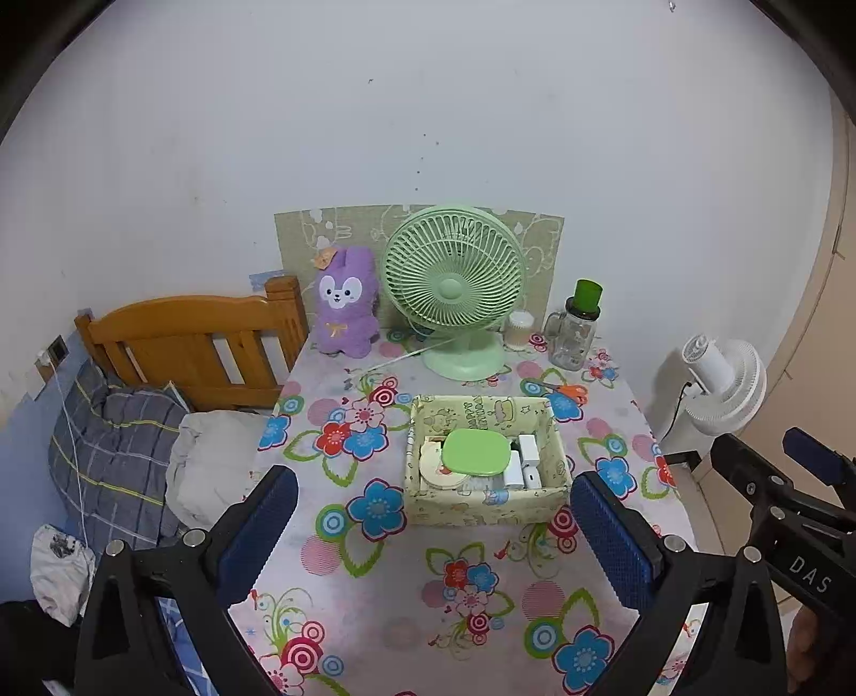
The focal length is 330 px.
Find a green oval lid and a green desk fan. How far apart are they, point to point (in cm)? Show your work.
Green oval lid: pixel (476, 453), depth ≈ 43.2 cm
Green desk fan: pixel (453, 269), depth ≈ 43.6 cm
Offset across the image ≈ 25.2 cm
Depth offset = 43.6 - 43.2 = 0.4 cm
Straight-line distance = √(offset across the image² + depth offset²) = √(25.2² + 0.4²) = 25.2 cm
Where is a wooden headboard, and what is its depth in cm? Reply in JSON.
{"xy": [165, 332], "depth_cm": 69.4}
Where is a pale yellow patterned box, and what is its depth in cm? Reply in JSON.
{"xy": [435, 416], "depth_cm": 47.4}
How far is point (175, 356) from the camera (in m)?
0.753
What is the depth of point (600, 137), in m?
0.457
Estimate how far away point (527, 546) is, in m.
0.382
